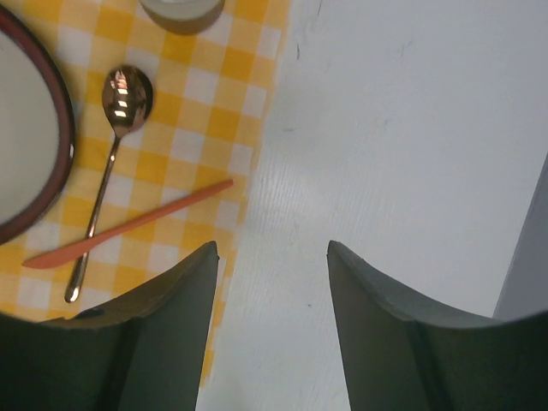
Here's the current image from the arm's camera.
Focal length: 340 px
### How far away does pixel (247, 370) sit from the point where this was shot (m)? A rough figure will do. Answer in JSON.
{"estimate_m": 0.34}

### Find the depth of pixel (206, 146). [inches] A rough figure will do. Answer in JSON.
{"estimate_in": 11}

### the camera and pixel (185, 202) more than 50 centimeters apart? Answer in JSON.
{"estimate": false}

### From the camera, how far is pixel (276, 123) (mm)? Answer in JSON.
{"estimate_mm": 300}

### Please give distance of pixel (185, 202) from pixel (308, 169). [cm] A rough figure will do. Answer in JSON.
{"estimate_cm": 12}

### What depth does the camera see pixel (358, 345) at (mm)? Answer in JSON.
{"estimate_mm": 97}

